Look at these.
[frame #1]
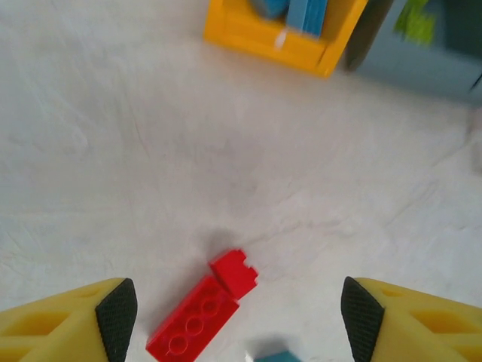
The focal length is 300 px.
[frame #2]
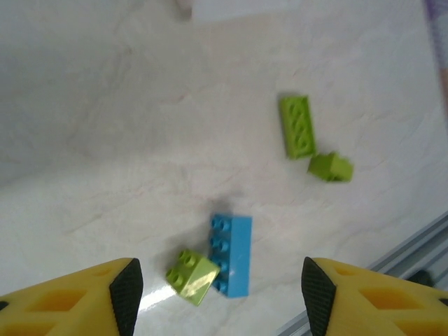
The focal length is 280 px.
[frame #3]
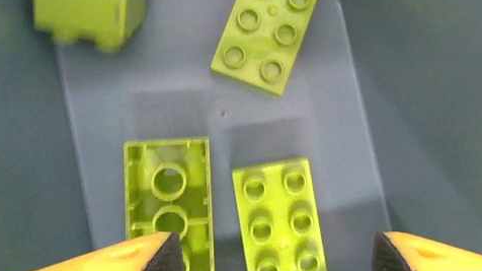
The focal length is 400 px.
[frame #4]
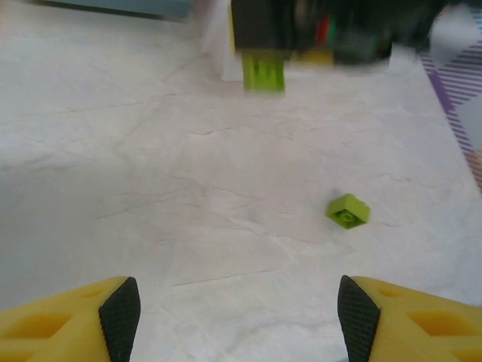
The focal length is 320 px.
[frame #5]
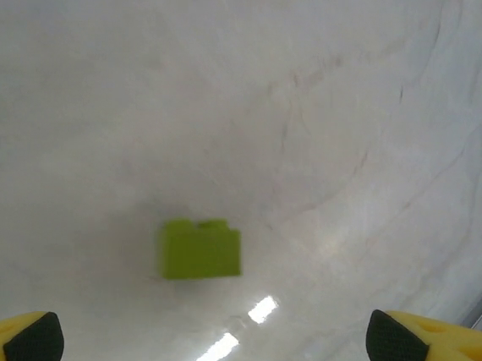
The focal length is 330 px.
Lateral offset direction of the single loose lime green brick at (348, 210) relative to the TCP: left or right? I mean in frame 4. right
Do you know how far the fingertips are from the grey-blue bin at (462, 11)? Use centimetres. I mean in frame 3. 8 centimetres
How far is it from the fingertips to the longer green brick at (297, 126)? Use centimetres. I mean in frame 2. 22 centimetres
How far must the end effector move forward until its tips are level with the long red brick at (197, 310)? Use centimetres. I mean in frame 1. 8 centimetres
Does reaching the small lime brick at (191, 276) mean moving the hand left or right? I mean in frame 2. left
